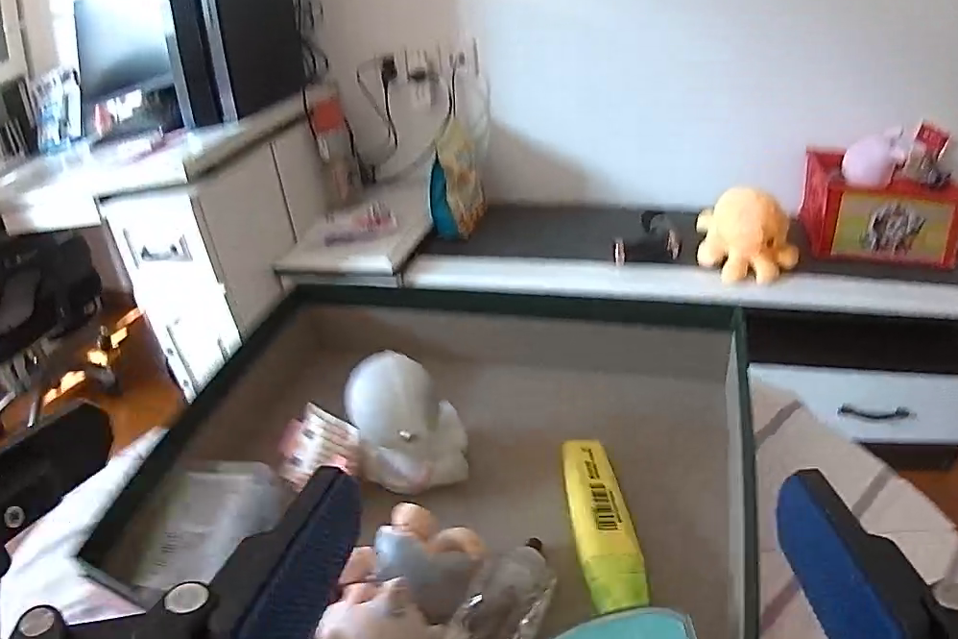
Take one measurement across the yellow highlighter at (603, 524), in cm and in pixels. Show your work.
Actual span ~ 2.7 cm
Edge pixels: (572, 534), (631, 516)
Span in pixels = sqrt((631 - 572)**2 + (534 - 516)**2) = 62 px
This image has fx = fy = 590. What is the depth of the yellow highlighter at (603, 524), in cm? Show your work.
Distance from the camera = focal length * actual span / span in pixels = 590 * 2.7 / 62 = 25.7 cm
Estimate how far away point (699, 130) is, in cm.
122.9
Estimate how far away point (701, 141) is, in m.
1.241
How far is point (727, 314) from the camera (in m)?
0.319
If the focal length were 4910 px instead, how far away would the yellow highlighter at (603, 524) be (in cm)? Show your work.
Distance from the camera = focal length * actual span / span in pixels = 4910 * 2.7 / 62 = 213.8 cm
